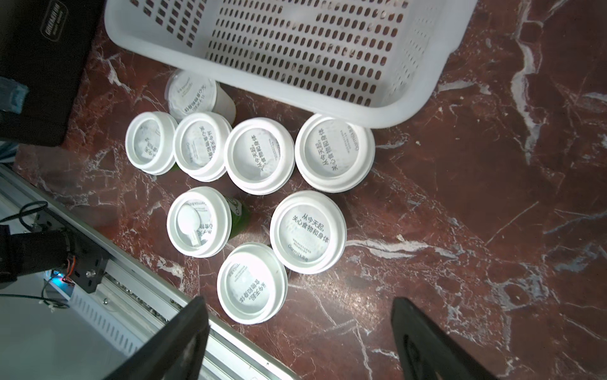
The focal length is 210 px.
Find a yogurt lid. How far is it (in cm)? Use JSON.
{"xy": [334, 144], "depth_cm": 19.8}
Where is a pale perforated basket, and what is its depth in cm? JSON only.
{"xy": [351, 60], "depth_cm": 25.7}
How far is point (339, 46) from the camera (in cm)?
26.2
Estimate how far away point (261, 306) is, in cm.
20.8
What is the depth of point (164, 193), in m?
0.34
